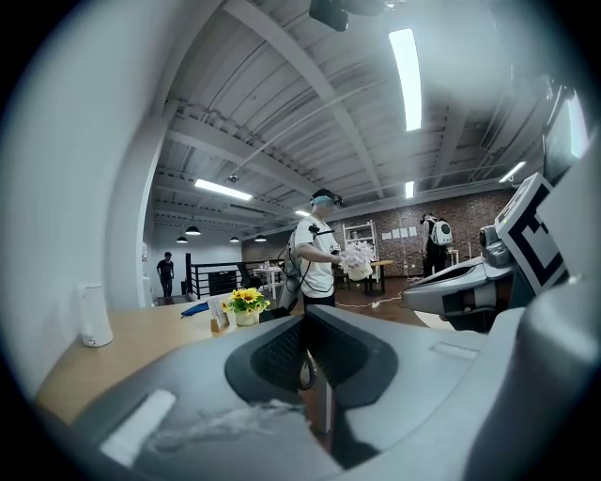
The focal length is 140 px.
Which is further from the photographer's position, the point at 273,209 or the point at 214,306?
the point at 273,209

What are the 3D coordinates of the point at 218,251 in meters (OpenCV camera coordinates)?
(-3.125, 0.616, 4.788)

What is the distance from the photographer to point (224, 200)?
3.60 meters

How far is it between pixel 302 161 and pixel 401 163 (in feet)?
7.54

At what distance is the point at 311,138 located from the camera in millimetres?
2091

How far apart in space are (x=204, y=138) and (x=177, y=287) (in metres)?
5.29

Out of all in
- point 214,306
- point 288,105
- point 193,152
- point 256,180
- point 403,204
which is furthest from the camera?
point 403,204

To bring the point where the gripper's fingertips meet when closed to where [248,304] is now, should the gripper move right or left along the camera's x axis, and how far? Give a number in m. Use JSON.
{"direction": "left", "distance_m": 0.250}

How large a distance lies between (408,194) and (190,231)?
629.4 cm

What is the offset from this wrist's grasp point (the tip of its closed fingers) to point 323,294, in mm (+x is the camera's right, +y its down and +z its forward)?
(160, 428, 973)

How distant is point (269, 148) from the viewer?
2258 millimetres

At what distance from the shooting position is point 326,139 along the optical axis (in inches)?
83.43

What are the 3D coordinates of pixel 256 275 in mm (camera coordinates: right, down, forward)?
(-1233, 1107, 3637)

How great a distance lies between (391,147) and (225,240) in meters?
5.78

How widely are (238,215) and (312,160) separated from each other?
358.0 centimetres

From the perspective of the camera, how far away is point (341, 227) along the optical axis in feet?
17.30

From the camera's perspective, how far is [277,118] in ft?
5.40

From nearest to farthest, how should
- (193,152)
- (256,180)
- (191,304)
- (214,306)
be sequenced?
(214,306) < (191,304) < (193,152) < (256,180)

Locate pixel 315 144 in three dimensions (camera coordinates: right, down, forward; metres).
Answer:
(0.216, -1.580, 2.221)

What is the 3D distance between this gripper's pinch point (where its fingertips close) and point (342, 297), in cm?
334.1

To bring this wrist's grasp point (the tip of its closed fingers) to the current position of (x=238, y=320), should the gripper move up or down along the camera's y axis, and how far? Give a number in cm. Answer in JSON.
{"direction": "down", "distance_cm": 35.4}

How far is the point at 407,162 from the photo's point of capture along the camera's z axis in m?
2.64

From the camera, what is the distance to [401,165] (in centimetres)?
277.2

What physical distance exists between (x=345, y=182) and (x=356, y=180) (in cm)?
31.2

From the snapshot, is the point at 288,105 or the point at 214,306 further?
the point at 288,105

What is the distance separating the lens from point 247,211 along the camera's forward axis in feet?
14.71
